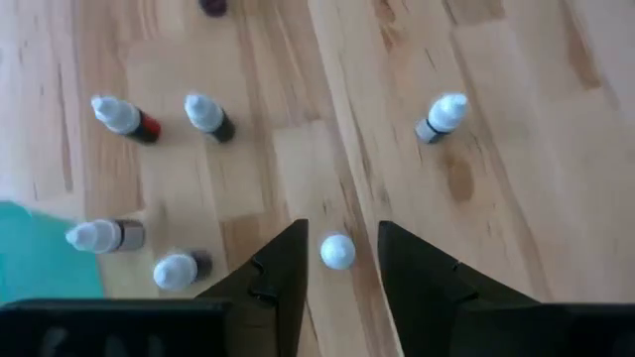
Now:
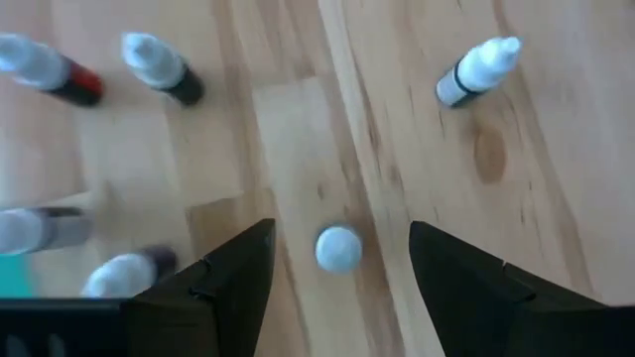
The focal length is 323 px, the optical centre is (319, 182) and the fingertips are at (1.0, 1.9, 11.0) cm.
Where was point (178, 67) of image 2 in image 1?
[220, 116]
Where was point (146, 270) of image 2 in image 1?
[191, 268]
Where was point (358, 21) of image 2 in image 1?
[354, 78]
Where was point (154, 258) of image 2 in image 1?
[195, 259]
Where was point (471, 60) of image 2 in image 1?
[436, 110]
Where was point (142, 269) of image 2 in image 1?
[189, 267]
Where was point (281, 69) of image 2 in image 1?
[294, 115]
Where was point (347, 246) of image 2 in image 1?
[345, 249]
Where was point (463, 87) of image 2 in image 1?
[433, 129]
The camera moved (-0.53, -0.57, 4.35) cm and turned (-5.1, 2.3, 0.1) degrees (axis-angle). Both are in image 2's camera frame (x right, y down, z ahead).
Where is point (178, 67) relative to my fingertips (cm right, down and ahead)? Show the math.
In image 1: (220, 116)
Lens distortion: small
With the camera's turn undone = (220, 116) rotated by (5.1, -2.3, -0.1) degrees = (203, 84)
Disparity in x = 203 - 178 = 25 px
Pixels from centre = 203 - 319 = -116 px
Depth = (focal length · move right - pixels from centre · move ahead) / disparity = (323 · (-0.53) - (-116) · 4.35) / 25 = (-171.19 - (-504.6)) / 25 = 333.41 / 25 = 13.3 cm
Right of the camera = (x - centre x) · depth / focal length = (178 - 319) · 13.3 / 323 = -5.8 cm
Down from the camera = (y - centre y) · depth / focal length = (67 - 182) · 13.3 / 323 = -4.7 cm
From the fingertips = (right, down, depth) - fingertips = (-5.8, -4.7, 13.3) - (1.0, 1.9, 11.0) = (-6.8, -6.6, 2.3) cm
Would closing now pinch that exact spot? no
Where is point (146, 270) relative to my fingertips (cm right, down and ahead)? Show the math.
In image 1: (191, 268)
Lens distortion: small
With the camera's turn undone = (191, 268) rotated by (5.1, -2.3, -0.1) degrees = (179, 239)
Disparity in x = 179 - 146 = 33 px
Pixels from centre = 179 - 319 = -140 px
Depth = (focal length · move right - pixels from centre · move ahead) / disparity = (323 · (-0.53) - (-140) · 4.35) / 33 = (-171.19 - (-609)) / 33 = 437.81 / 33 = 13.3 cm
Right of the camera = (x - centre x) · depth / focal length = (146 - 319) · 13.3 / 323 = -7.1 cm
Down from the camera = (y - centre y) · depth / focal length = (270 - 182) · 13.3 / 323 = 3.6 cm
From the fingertips = (right, down, depth) - fingertips = (-7.1, 3.6, 13.3) - (1.0, 1.9, 11.0) = (-8.1, 1.7, 2.3) cm
Would closing now pinch that exact spot? no
